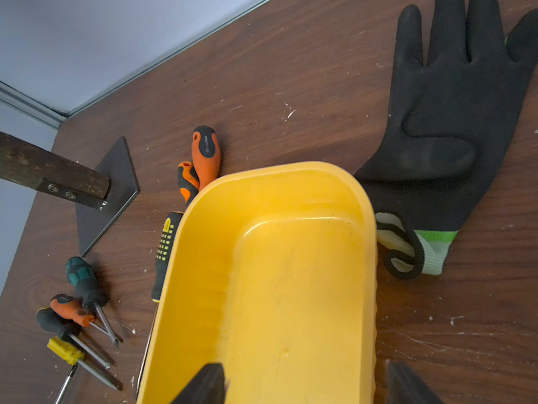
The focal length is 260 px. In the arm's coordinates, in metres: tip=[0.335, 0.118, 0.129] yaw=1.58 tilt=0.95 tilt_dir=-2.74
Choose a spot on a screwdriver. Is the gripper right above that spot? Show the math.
Screwdriver: pixel (80, 273)
Where the gripper would land: (376, 364)
Error right in the image ≈ -0.393 m
Error up in the image ≈ 0.094 m
Image right, in the arm's axes = (cos(yaw), sin(yaw)) = (cos(1.58), sin(1.58)) = (-0.009, 1.000)
Image up, in the arm's axes = (-sin(yaw), cos(yaw)) = (-1.000, -0.009)
Move = error right * image right + error up * image up = -0.393 * (-0.009, 1.000) + 0.094 * (-1.000, -0.009) = (-0.090, -0.394) m
Goal = tip + move = (0.335, 0.118) + (-0.090, -0.394) = (0.245, -0.276) m
Length of the move = sqrt((-0.090)^2 + (-0.394)^2) = 0.404 m
Lined up (within 0.02 m)? 0.404 >= 0.02, so no
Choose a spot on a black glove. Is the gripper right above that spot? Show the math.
Black glove: pixel (456, 99)
Where the gripper would land: (376, 364)
Error right in the image ≈ 0.080 m
Error up in the image ≈ 0.168 m
Image right, in the arm's axes = (cos(yaw), sin(yaw)) = (cos(1.58), sin(1.58)) = (-0.009, 1.000)
Image up, in the arm's axes = (-sin(yaw), cos(yaw)) = (-1.000, -0.009)
Move = error right * image right + error up * image up = 0.080 * (-0.009, 1.000) + 0.168 * (-1.000, -0.009) = (-0.169, 0.078) m
Goal = tip + move = (0.335, 0.118) + (-0.169, 0.078) = (0.166, 0.196) m
Length of the move = sqrt((-0.169)^2 + 0.078^2) = 0.186 m
Lined up (within 0.02 m)? 0.186 >= 0.02, so no
